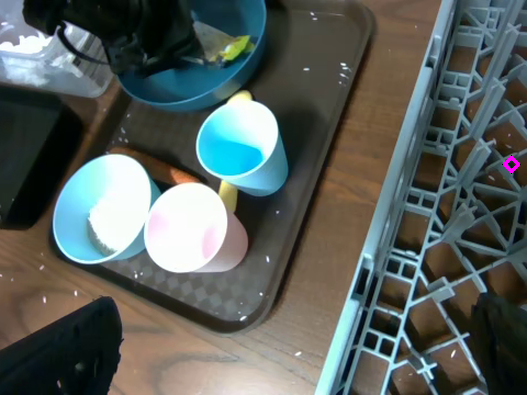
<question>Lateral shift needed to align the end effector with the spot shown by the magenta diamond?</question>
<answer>206 mm to the right.</answer>
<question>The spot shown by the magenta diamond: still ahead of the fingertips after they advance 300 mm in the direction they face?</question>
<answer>No.</answer>
